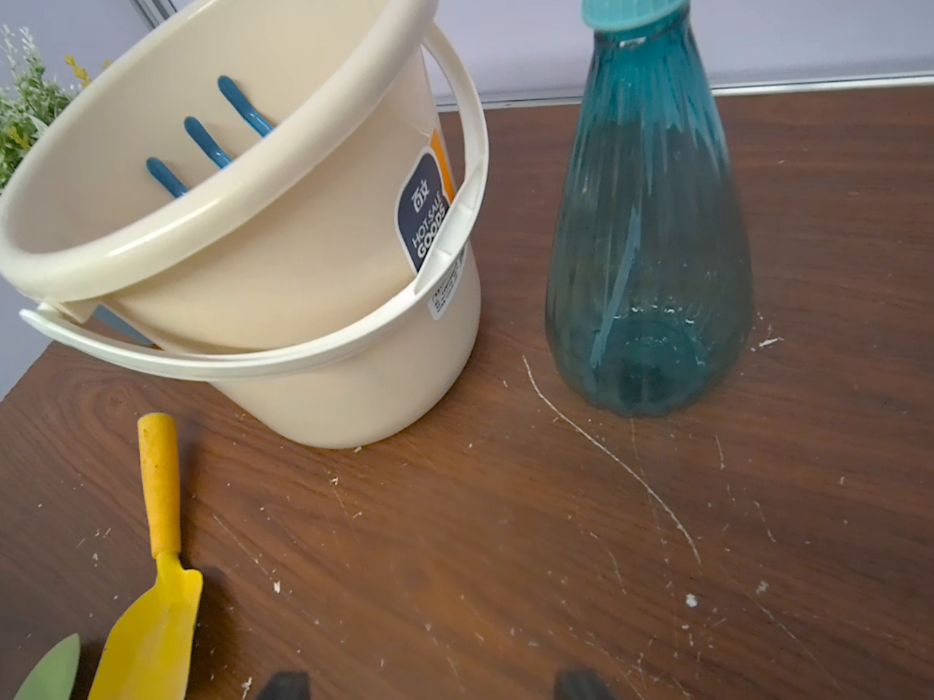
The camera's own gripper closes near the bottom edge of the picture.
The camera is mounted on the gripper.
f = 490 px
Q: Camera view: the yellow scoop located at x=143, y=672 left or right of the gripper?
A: left
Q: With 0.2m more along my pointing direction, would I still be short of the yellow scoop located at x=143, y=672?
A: no
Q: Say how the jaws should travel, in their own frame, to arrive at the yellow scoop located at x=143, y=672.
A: left 0.156m, down 0.164m, forward 0.130m
